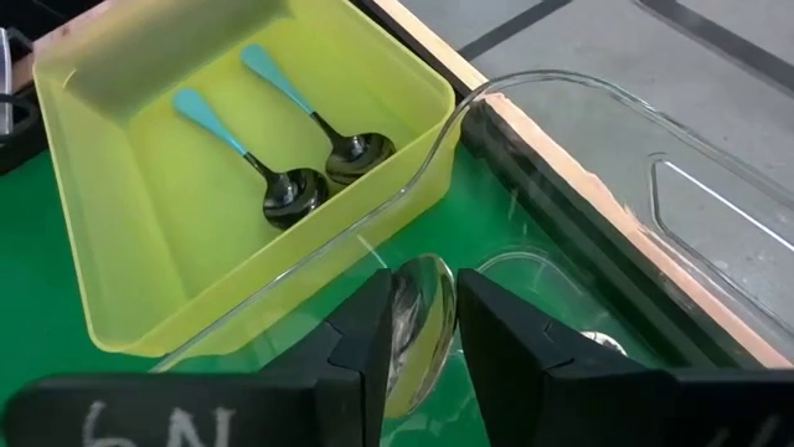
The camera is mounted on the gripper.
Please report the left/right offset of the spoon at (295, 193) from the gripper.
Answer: 6.8 centimetres to the left
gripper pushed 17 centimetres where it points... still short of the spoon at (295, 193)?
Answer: no
